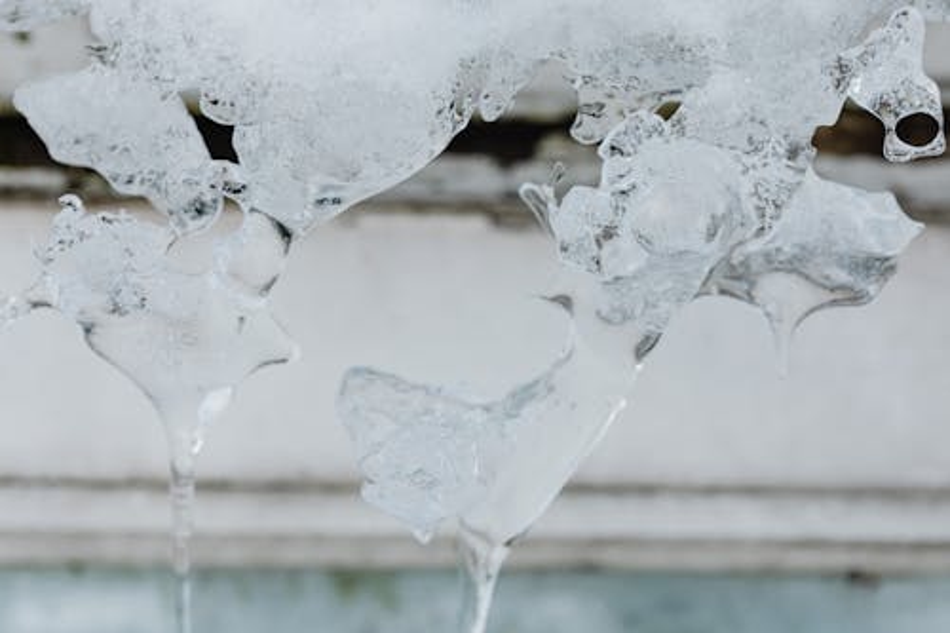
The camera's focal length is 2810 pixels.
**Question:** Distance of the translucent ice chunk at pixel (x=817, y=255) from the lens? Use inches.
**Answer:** 23.6 inches

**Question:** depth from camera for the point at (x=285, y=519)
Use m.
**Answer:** 0.708 meters

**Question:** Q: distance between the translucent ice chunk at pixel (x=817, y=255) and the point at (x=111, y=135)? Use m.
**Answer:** 0.152 meters

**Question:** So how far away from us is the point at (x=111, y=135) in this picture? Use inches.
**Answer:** 23.2 inches

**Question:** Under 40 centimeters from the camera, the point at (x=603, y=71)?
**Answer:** nope

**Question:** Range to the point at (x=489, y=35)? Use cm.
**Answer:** 58.4 centimeters

